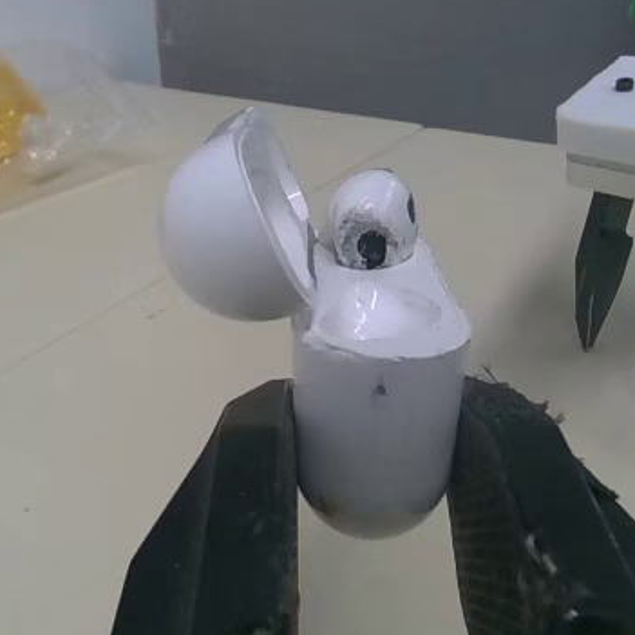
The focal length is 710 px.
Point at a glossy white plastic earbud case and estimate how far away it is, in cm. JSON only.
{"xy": [380, 330], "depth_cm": 7.6}
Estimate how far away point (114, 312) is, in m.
0.346
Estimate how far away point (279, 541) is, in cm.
6.4
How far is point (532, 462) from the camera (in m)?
0.072
